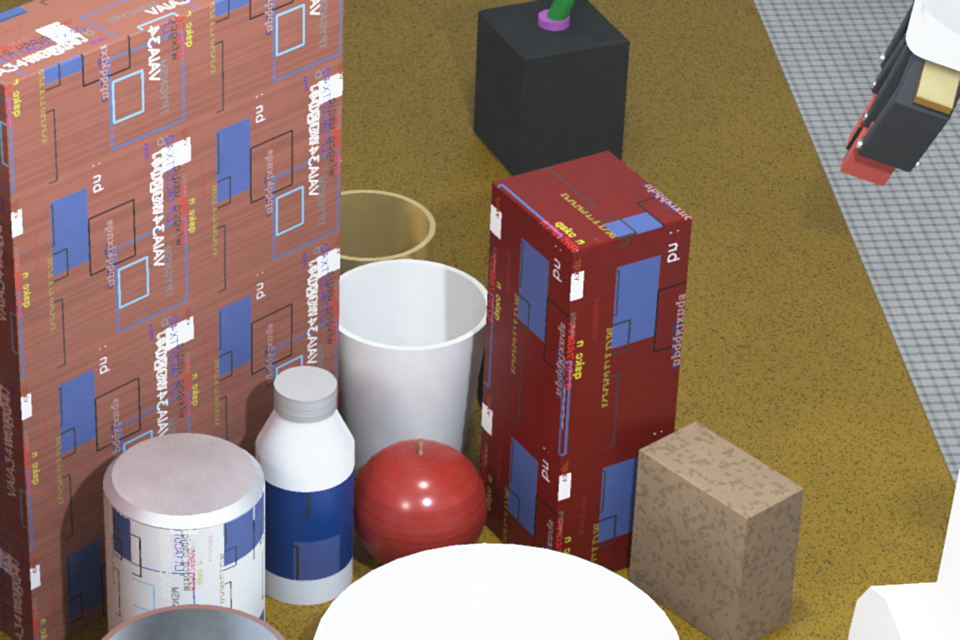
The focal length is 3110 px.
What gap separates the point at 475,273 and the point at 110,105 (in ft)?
1.499

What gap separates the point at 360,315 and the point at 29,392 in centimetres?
25.5

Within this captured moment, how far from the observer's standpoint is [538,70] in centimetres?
184.6

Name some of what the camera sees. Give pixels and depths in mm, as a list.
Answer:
- bottle [307, 490]: 1491 mm

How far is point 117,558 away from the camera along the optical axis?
142.6 centimetres

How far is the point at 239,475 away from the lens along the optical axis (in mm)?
1429

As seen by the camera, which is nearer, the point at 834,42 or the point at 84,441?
the point at 84,441

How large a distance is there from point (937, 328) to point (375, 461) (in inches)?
64.36

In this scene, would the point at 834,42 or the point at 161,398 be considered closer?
the point at 161,398

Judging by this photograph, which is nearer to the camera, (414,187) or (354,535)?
(354,535)

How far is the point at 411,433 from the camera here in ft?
5.195

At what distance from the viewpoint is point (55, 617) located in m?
1.487

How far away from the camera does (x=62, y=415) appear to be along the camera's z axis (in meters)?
1.433

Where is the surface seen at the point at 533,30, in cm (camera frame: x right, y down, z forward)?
(3.2, -17.4, 186.6)

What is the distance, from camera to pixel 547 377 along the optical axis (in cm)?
148.9

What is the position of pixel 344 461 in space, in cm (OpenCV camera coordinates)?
(-6.5, 6.8, 149.4)

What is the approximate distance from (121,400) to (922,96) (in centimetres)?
40.4

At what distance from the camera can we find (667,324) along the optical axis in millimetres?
1492
